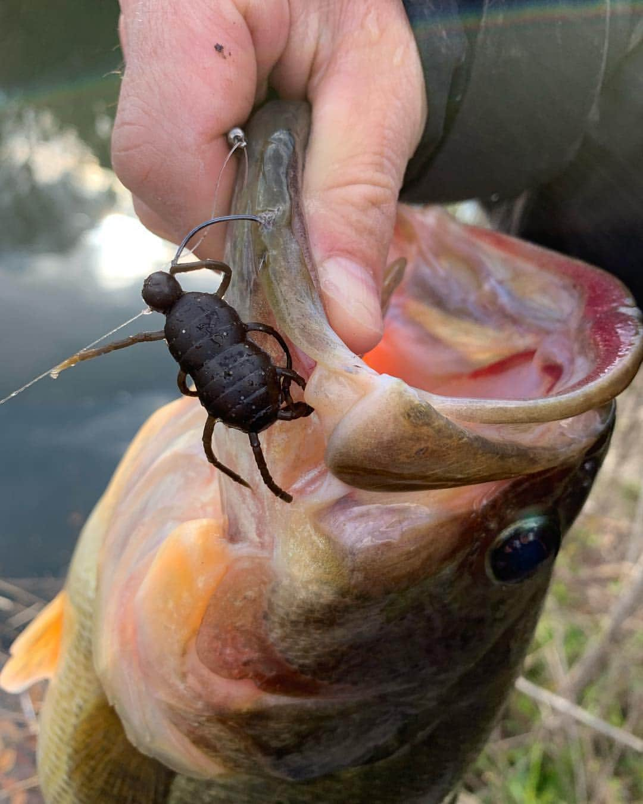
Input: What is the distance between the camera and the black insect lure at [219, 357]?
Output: 22.9 centimetres
